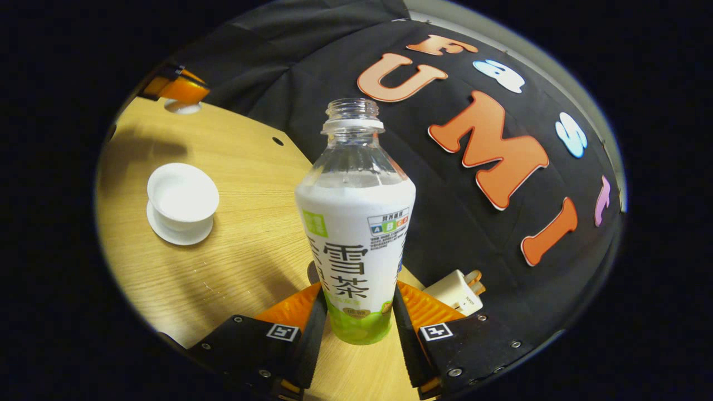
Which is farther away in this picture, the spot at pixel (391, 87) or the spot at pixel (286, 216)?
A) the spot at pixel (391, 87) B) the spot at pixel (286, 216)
A) the spot at pixel (391, 87)
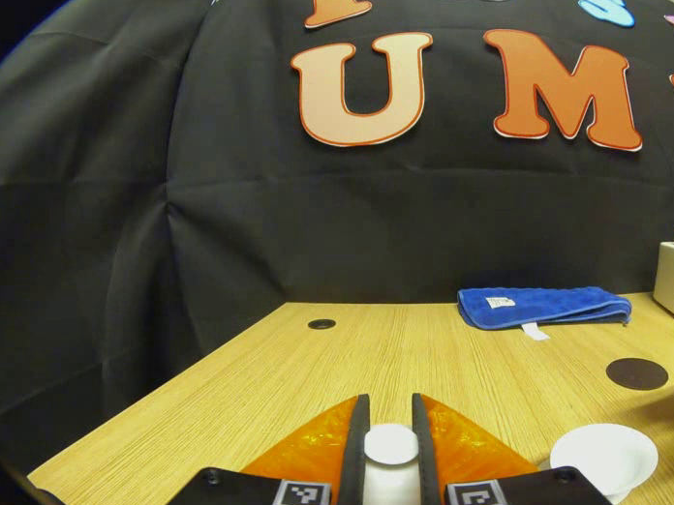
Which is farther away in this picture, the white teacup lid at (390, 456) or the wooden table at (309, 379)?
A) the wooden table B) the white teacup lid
A) the wooden table
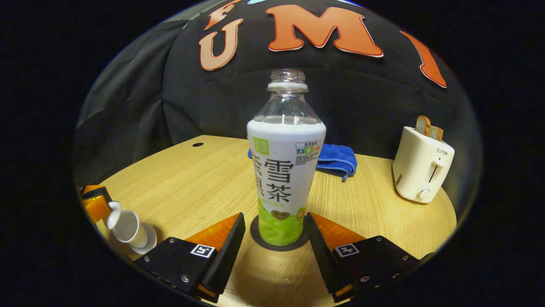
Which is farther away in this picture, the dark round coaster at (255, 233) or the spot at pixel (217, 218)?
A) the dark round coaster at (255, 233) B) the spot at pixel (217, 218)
B) the spot at pixel (217, 218)
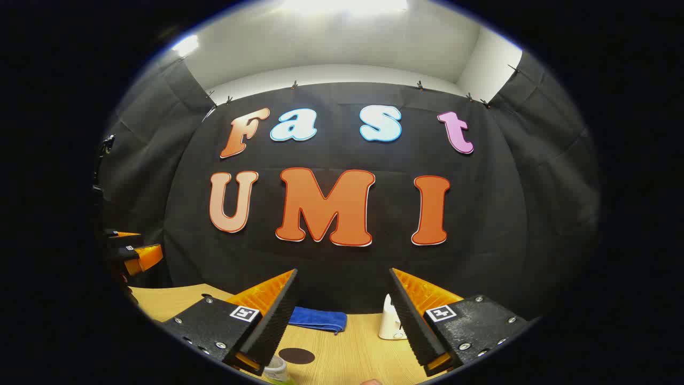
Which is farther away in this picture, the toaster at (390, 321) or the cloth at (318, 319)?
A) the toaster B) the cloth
B) the cloth
